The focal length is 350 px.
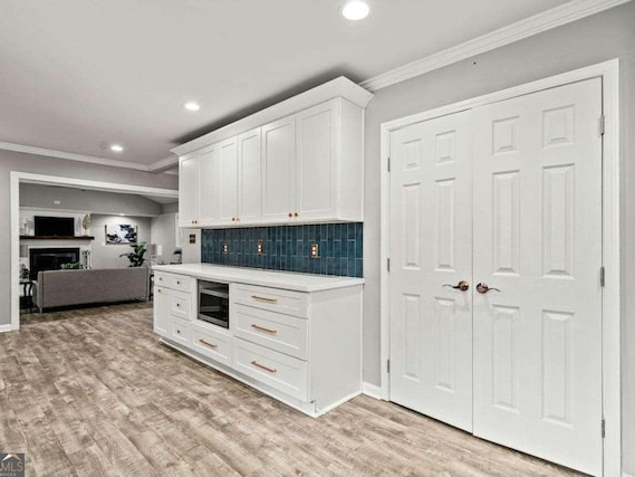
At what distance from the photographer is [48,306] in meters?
6.04

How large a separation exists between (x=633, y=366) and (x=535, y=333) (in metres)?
0.43

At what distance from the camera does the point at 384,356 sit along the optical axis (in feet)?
8.85

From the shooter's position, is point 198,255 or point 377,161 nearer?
point 377,161

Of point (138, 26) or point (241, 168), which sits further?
point (241, 168)

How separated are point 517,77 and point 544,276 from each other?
121 centimetres

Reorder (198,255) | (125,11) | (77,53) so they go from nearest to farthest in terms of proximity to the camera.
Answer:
1. (125,11)
2. (77,53)
3. (198,255)

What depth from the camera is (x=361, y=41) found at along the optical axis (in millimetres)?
2280

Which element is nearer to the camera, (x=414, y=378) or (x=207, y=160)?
(x=414, y=378)

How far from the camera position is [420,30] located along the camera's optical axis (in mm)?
2167

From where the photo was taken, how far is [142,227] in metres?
11.4

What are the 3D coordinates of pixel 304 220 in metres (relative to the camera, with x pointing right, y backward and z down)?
(-0.11, -2.89, -0.15)

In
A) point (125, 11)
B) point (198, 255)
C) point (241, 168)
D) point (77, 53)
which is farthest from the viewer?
point (198, 255)

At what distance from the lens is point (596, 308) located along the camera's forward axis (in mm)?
1853

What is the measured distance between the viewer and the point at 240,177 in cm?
350

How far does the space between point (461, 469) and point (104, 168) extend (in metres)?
6.09

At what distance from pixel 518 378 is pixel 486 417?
13.5 inches

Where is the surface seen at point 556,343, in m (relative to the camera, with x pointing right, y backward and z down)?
(1.34, -1.97, 0.59)

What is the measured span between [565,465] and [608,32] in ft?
7.71

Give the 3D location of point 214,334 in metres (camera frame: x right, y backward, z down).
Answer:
(-0.97, -3.23, 0.90)

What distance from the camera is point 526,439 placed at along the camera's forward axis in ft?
6.74

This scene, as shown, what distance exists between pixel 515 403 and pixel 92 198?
11.1 metres

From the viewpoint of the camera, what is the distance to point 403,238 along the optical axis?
2598 millimetres
